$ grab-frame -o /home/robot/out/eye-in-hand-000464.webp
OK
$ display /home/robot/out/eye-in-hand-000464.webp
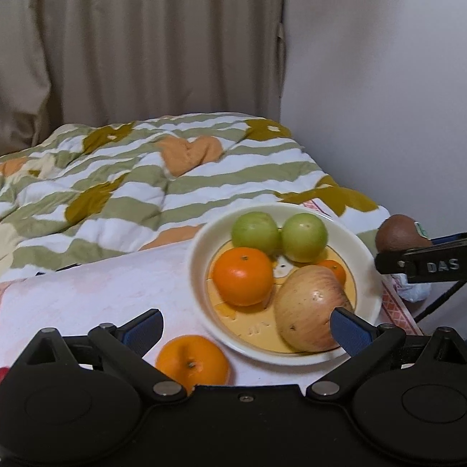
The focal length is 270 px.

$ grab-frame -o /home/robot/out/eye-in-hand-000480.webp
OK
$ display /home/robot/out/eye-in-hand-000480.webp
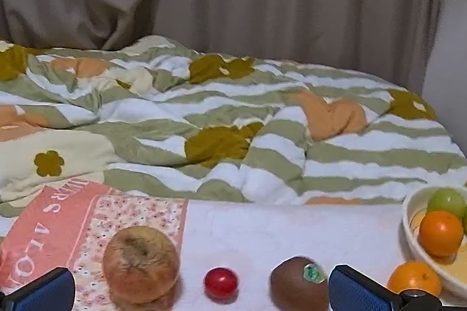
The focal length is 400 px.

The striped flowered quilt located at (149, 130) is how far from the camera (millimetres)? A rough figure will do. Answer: 947 mm
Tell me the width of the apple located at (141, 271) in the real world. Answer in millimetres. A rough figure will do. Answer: 68 mm
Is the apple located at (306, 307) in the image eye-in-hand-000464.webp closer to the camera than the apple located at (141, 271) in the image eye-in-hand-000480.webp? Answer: yes
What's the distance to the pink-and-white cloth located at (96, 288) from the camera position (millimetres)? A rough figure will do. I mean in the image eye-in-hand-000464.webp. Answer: 265 mm
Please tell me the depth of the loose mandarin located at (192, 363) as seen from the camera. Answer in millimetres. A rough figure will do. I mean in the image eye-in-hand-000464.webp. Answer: 178 mm
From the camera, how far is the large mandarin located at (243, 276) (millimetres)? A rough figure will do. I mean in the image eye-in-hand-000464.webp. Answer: 237 mm
